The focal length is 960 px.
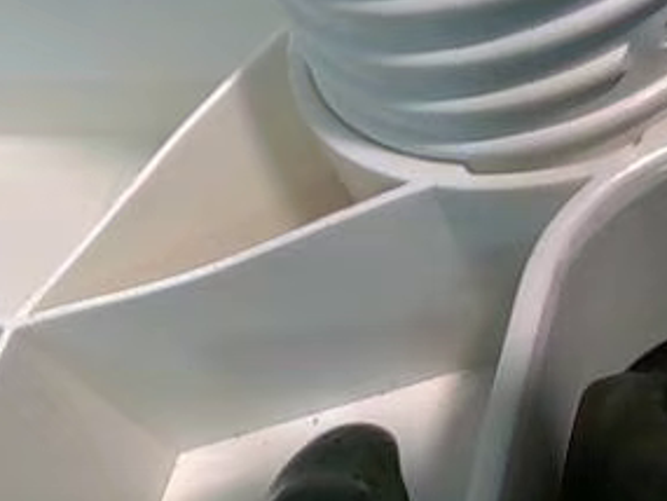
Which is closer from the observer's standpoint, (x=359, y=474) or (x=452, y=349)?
(x=359, y=474)

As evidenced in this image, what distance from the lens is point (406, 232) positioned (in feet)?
0.336

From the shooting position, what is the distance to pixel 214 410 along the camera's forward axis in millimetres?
136

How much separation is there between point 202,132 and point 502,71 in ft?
0.199

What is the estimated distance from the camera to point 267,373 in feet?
0.420

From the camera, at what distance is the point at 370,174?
0.101 meters

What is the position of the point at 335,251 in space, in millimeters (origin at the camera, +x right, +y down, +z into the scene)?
(0, 0, 106)

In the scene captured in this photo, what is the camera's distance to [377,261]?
107mm

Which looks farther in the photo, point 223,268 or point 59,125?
point 59,125

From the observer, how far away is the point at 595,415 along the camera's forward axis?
9.0cm

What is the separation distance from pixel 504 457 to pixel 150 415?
72 millimetres

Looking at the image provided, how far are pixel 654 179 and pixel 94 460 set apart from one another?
8.3 centimetres

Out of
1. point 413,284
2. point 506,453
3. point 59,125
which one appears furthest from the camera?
point 59,125

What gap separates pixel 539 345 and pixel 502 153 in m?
0.019

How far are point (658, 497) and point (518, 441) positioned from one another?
0.041 ft

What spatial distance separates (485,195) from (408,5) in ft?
0.071

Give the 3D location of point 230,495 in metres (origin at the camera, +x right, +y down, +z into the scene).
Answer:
(-0.015, 0.035, 0.133)

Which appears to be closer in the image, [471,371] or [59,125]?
[471,371]

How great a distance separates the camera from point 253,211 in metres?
0.142

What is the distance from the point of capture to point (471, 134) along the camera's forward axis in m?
0.090

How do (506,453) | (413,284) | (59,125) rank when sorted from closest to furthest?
(506,453)
(413,284)
(59,125)

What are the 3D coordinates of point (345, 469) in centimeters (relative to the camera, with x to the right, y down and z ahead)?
(0.1, 1.9, 8.0)

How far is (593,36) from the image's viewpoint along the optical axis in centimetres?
7.9
